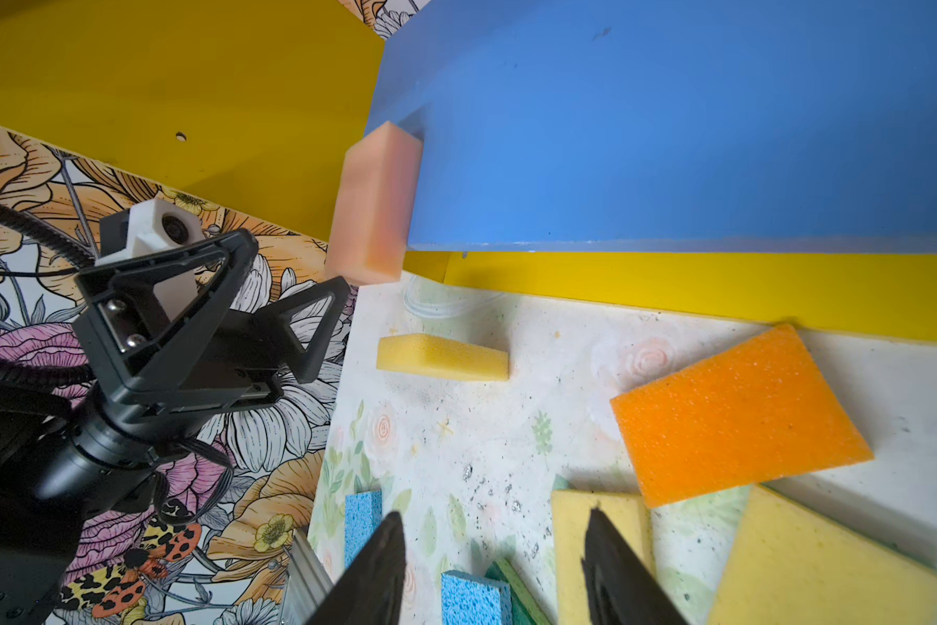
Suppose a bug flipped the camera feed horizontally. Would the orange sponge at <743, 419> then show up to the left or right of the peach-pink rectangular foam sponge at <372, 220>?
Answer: Left.
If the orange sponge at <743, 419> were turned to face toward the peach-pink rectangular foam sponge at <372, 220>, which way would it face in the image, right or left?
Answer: Left.
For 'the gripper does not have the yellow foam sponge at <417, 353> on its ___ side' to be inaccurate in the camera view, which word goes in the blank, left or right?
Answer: Left.
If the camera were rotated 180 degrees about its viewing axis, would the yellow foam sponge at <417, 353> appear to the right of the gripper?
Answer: Yes.
